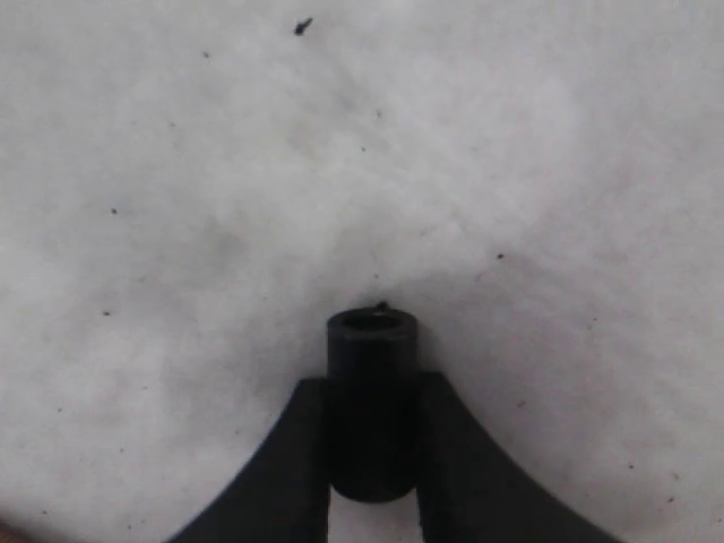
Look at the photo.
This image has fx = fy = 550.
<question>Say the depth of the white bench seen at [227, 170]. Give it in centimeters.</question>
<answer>Somewhere near 10.1 cm.</answer>
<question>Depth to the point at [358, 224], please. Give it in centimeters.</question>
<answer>10.4 cm.</answer>
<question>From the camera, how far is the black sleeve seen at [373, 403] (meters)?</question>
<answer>Looks like 0.100 m.</answer>
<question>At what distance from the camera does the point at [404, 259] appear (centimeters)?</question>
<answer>It's about 10.6 cm away.</answer>
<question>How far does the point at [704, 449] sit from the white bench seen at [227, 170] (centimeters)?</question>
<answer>Approximately 11.4 cm.</answer>
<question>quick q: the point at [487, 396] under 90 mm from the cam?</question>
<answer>Nope.</answer>
